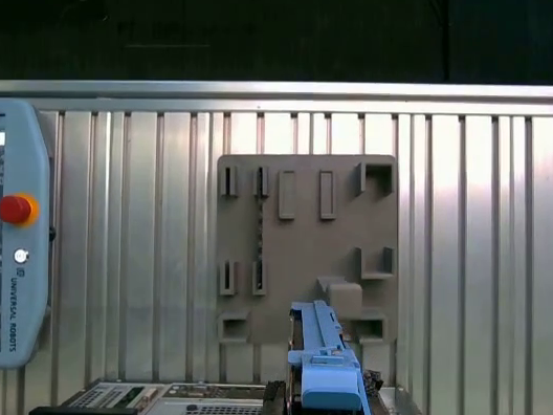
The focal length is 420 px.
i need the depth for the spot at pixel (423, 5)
It's 1.31 m away.
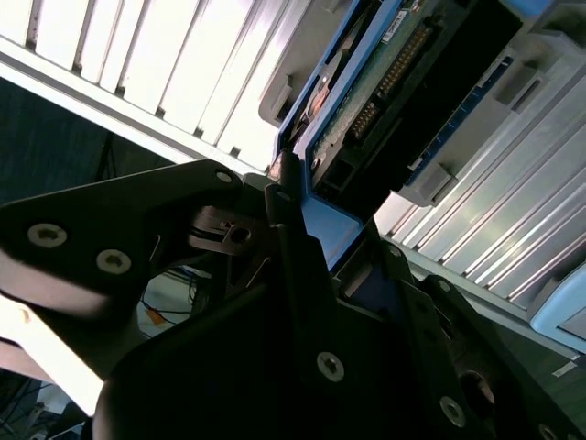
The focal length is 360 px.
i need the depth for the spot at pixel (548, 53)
It's 0.31 m away.
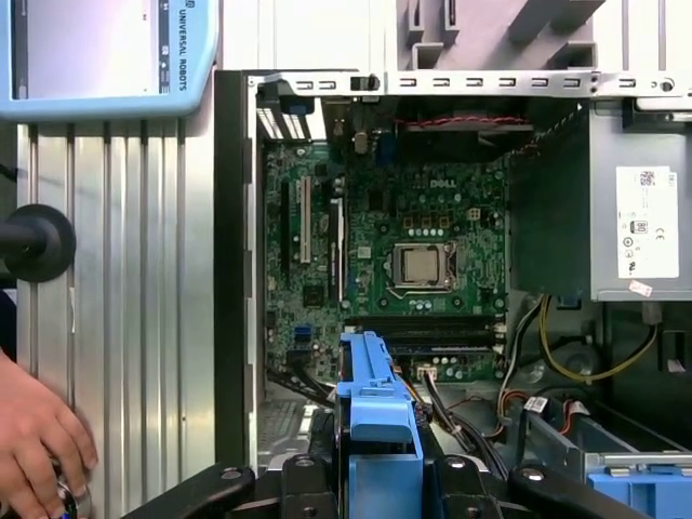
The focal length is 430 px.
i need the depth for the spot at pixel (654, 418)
It's 0.36 m away.
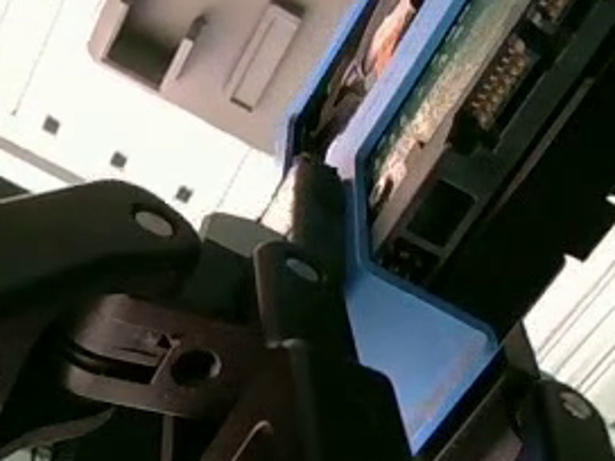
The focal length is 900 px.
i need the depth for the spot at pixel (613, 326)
It's 0.54 m away.
